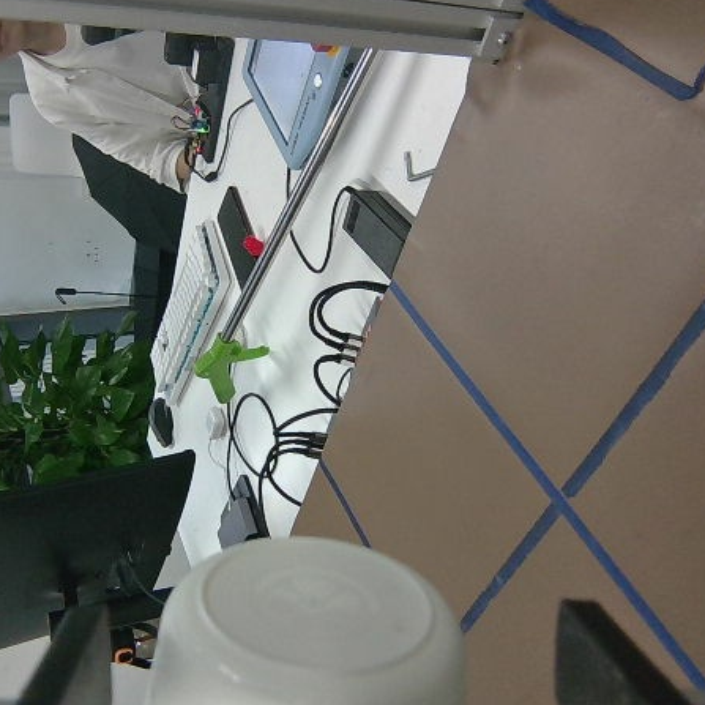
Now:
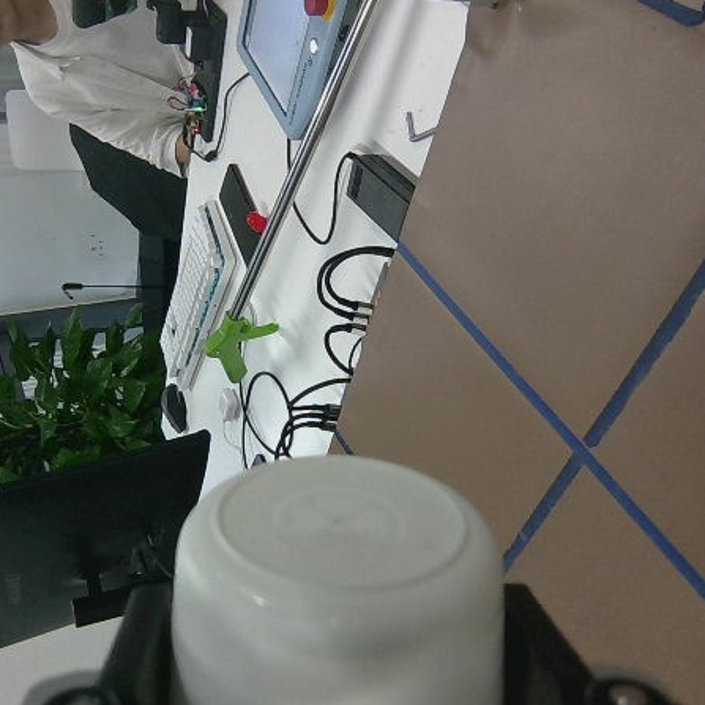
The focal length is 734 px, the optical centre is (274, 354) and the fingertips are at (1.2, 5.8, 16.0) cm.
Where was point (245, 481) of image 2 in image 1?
[229, 558]
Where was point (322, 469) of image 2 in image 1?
[301, 550]
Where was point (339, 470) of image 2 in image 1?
[317, 553]
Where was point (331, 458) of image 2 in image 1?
[309, 537]
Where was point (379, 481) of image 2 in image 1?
[353, 566]
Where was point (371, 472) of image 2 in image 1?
[347, 556]
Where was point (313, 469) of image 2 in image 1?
[292, 550]
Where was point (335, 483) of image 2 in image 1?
[312, 565]
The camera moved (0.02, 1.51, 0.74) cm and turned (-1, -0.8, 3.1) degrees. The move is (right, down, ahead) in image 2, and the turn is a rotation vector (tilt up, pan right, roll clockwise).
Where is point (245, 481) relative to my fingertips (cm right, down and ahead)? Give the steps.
Match in image 1: (229, 558)
Lens distortion: small
Without the rotation = (229, 558) rotated by (1, 0.8, -3.1) degrees = (250, 546)
Shift in y = 546 - 481 = 65 px
Pixels from centre = 546 - 354 = 192 px
Depth = (focal length * move down - pixels from centre * move ahead) / shift = (734 * 1.51 - 192 * 0.74) / 65 = (1108.34 - 142.08) / 65 = 966.26 / 65 = 14.9 cm
Right of the camera = (x - centre x) * depth / focal length = (245 - 274) * 14.9 / 734 = -0.6 cm
Down from the camera = (y - centre y) * depth / focal length = (481 - 354) * 14.9 / 734 = 2.6 cm
From the fingertips = (right, down, depth) - fingertips = (-0.6, 2.6, 14.9) - (1.2, 5.8, 16.0) = (-1.8, -3.2, -1.1) cm
Is that point where the fingertips would close? no
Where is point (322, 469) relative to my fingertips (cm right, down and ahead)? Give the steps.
Match in image 1: (301, 550)
Lens distortion: small
Without the rotation = (301, 550) rotated by (1, 0.8, -3.1) degrees = (321, 534)
Shift in y = 534 - 469 = 65 px
Pixels from centre = 534 - 354 = 180 px
Depth = (focal length * move down - pixels from centre * move ahead) / shift = (734 * 1.51 - 180 * 0.74) / 65 = (1108.34 - 133.2) / 65 = 975.14 / 65 = 15.0 cm
Right of the camera = (x - centre x) * depth / focal length = (322 - 274) * 15.0 / 734 = 1.0 cm
Down from the camera = (y - centre y) * depth / focal length = (469 - 354) * 15.0 / 734 = 2.4 cm
From the fingertips = (right, down, depth) - fingertips = (1.0, 2.4, 15.0) - (1.2, 5.8, 16.0) = (-0.2, -3.4, -1.0) cm
Is that point where the fingertips would close? no
